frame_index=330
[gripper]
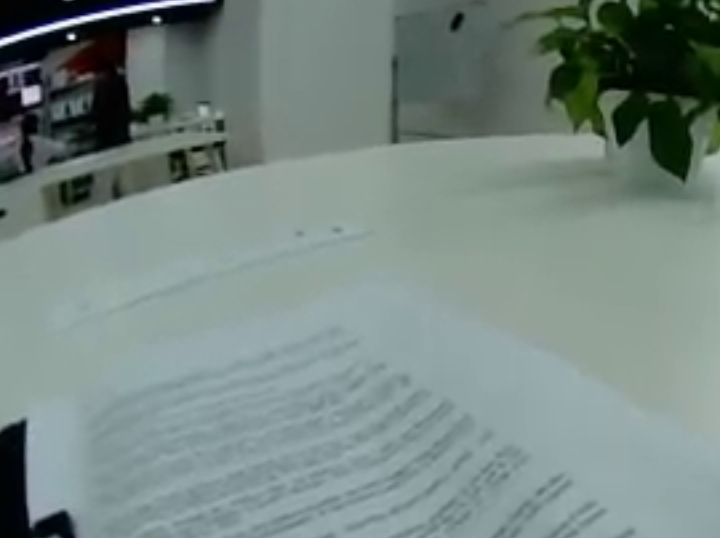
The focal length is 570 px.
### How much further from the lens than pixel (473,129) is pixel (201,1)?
Depth difference is 293 cm.

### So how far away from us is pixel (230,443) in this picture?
It's 19 cm away.

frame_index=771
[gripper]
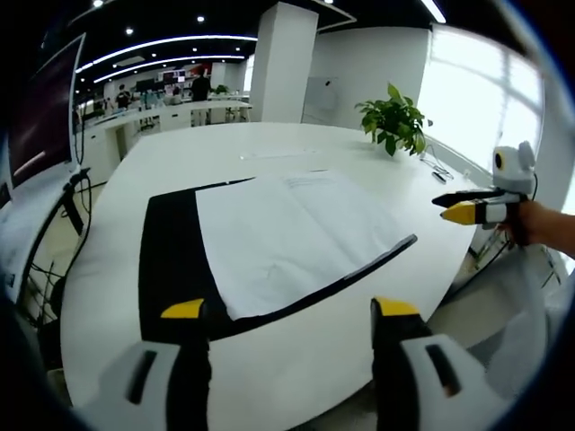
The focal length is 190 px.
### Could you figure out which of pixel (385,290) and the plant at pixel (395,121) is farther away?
I think the plant at pixel (395,121).

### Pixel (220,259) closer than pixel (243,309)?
No

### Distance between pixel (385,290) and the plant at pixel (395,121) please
Roughly 80 cm.

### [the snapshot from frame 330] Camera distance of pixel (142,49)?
It's 611 cm away.

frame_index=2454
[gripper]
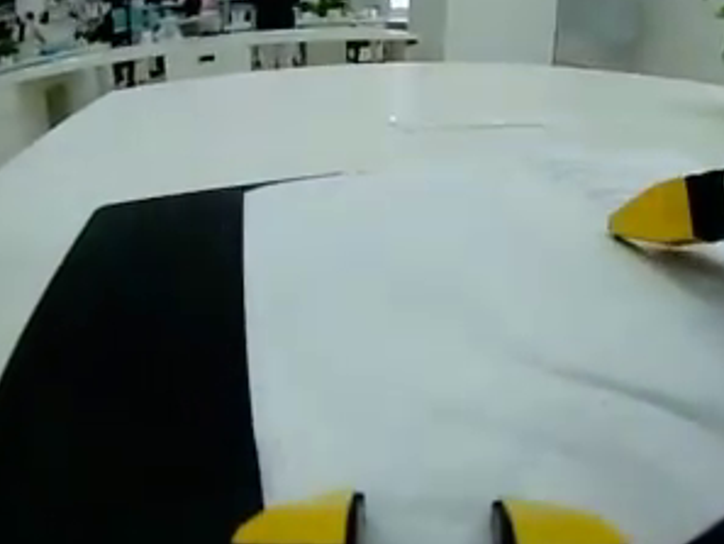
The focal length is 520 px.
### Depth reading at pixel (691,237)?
18 cm.

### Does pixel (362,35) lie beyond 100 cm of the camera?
Yes

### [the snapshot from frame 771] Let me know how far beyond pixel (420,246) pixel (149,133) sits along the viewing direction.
Roughly 300 cm.

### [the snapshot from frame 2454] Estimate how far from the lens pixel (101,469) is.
Pixel (101,469) sits about 13 cm away.

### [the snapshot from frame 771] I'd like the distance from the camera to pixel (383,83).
199 cm from the camera.

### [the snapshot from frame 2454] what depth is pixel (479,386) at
16 cm.

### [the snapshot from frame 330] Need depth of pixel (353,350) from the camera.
It's 25 cm away.

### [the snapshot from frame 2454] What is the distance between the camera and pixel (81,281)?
The depth is 24 cm.

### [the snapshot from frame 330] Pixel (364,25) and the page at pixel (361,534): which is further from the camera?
Pixel (364,25) is more distant.

